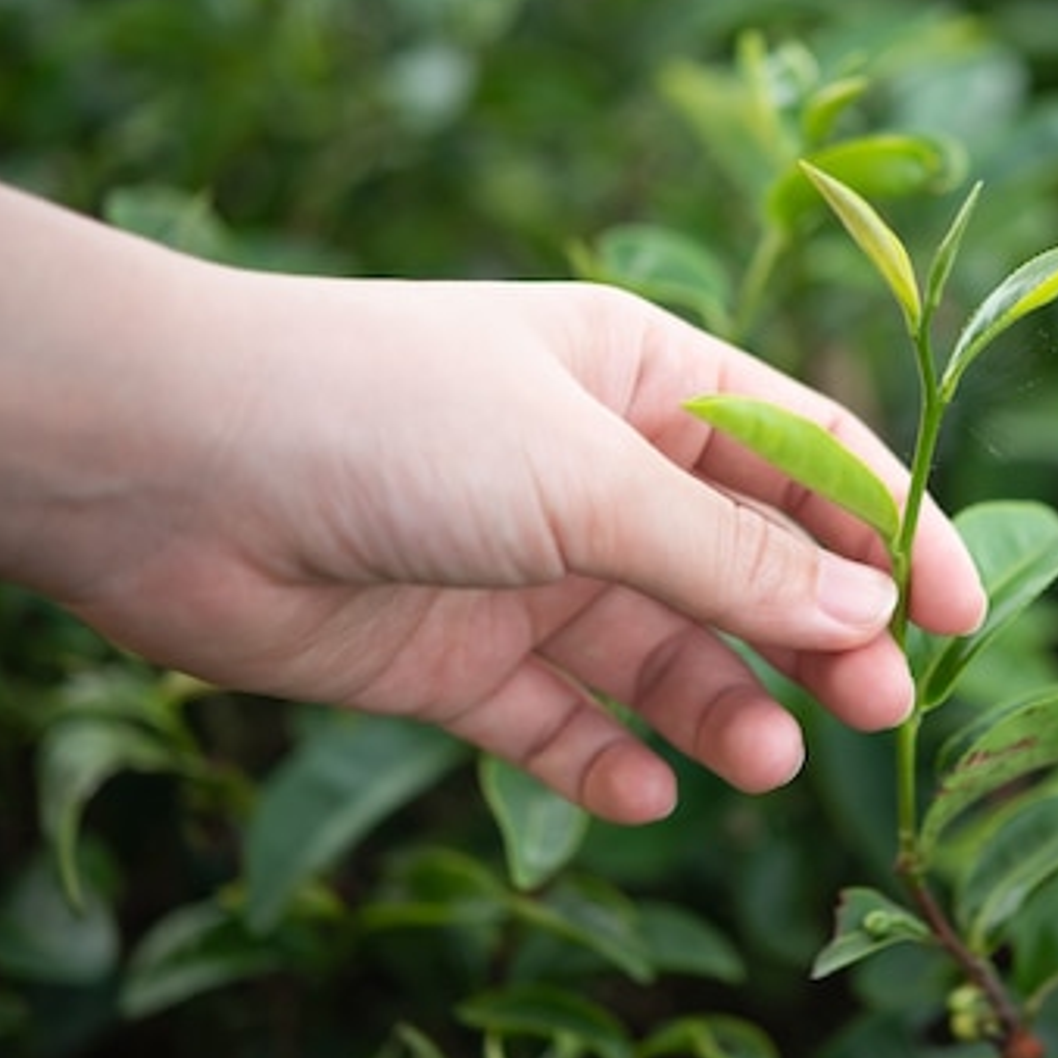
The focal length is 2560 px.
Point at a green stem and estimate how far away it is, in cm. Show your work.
Location: (903, 594)
Opposite edges: (903, 869), (928, 326)
Size in the image = √((928 − 903)² + (869 − 326)²) = 544 px
Real size ≈ 8.6 cm
Depth = focal length × real size / size in the image = 2560 × 8.6 / 544 = 40.5 cm
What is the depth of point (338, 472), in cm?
41.9
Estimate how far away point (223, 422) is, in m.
0.42
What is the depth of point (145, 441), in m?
0.42
